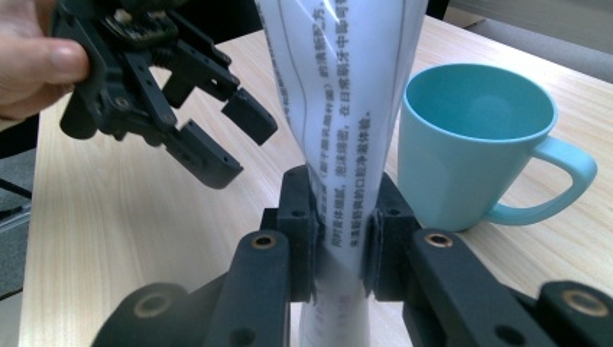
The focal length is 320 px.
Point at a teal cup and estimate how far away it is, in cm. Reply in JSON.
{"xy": [479, 113], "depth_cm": 24.0}
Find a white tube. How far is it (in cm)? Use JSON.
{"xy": [343, 41], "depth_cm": 5.6}
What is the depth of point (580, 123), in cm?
31.4
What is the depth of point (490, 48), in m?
0.44
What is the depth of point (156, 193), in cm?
30.5
